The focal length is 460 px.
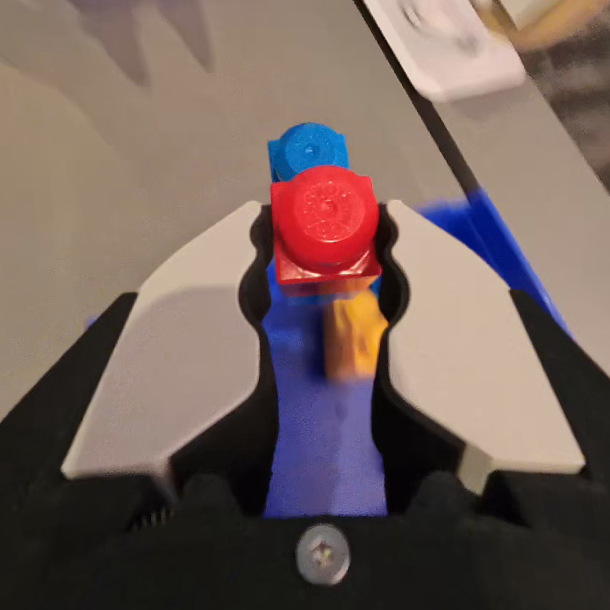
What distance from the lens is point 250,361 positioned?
3.20 inches

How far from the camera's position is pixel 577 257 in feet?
1.515

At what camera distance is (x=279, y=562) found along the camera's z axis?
5.5cm

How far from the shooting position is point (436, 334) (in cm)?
8.5

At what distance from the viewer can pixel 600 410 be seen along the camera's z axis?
0.234ft

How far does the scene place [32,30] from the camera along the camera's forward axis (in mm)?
400

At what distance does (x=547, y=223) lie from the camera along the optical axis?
0.465 m

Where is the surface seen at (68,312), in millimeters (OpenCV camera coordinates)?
(-172, 0, 353)

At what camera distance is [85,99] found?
39.5 centimetres

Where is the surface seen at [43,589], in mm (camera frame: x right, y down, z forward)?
(-27, 28, 55)

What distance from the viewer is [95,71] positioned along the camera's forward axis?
402 mm
